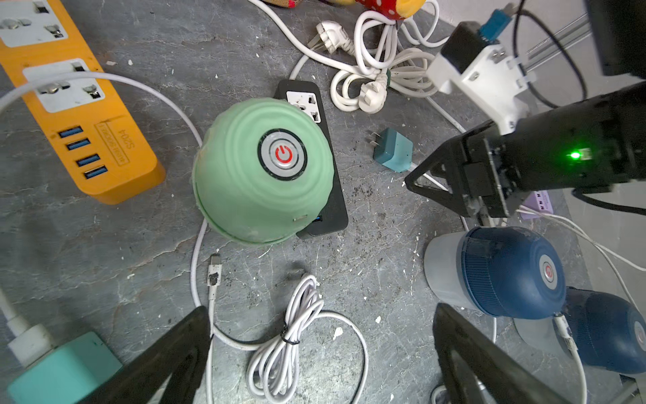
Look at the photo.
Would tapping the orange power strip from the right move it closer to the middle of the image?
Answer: no
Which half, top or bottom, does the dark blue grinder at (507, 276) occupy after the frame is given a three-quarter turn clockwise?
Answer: top
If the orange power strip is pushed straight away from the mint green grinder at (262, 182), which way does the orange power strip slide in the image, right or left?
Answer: left
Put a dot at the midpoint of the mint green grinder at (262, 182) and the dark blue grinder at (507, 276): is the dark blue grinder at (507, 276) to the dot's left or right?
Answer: right
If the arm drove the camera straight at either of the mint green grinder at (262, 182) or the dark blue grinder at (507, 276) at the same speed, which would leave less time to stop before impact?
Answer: the mint green grinder
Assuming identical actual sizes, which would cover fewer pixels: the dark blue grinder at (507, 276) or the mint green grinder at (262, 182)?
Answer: the dark blue grinder
